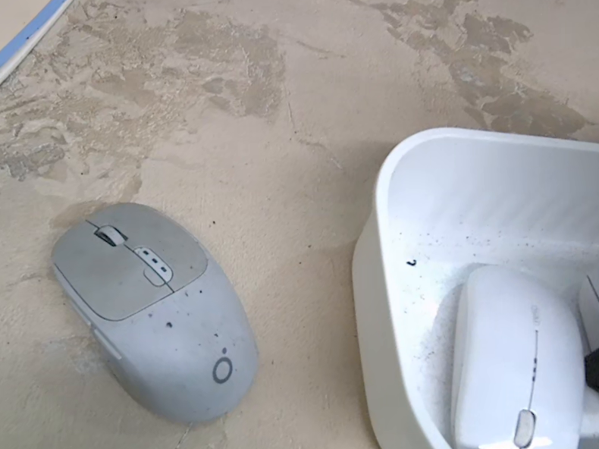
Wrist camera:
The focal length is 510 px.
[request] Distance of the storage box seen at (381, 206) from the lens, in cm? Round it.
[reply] 21 cm
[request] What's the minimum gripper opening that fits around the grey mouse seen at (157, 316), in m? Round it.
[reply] 0.06 m
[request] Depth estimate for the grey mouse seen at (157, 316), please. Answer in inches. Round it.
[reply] 8 in
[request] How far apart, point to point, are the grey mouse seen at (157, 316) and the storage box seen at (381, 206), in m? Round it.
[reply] 0.10 m
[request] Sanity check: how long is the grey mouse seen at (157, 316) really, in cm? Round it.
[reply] 11 cm
